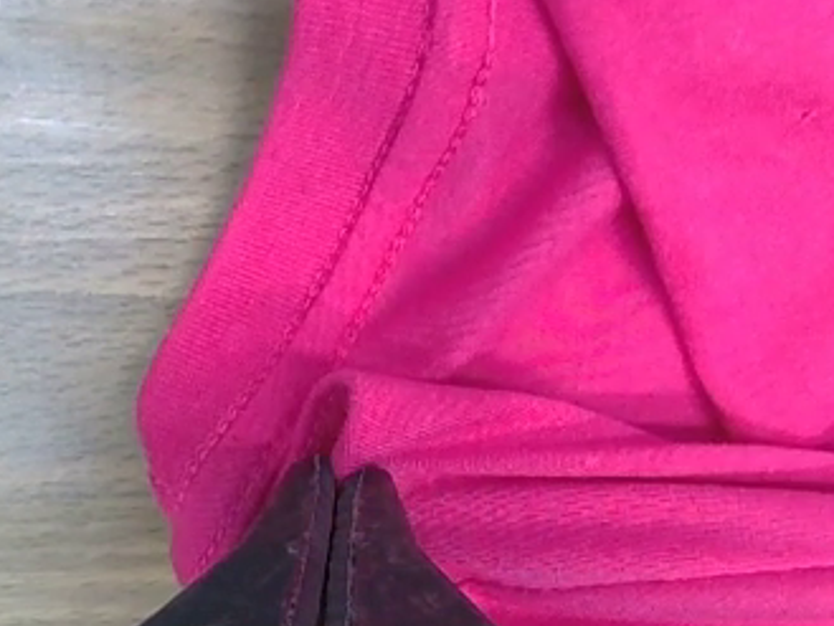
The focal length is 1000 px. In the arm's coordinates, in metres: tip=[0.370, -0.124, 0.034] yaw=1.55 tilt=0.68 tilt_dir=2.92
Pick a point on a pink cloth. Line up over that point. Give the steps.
Pink cloth: pixel (711, 214)
Spot straight below the gripper: (331, 447)
Error right in the image ≈ 0.061 m
Error up in the image ≈ 0.038 m
Image right, in the arm's axes = (cos(yaw), sin(yaw)) = (cos(1.55), sin(1.55)) = (0.021, 1.000)
Image up, in the arm's axes = (-sin(yaw), cos(yaw)) = (-1.000, 0.021)
Move = error right * image right + error up * image up = 0.061 * (0.021, 1.000) + 0.038 * (-1.000, 0.021) = (-0.037, 0.062) m
Goal = tip + move = (0.370, -0.124) + (-0.037, 0.062) = (0.333, -0.062) m
Length of the move = sqrt((-0.037)^2 + 0.062^2) = 0.072 m
Lined up before the move (within 0.02 m)? 0.072 >= 0.02, so no
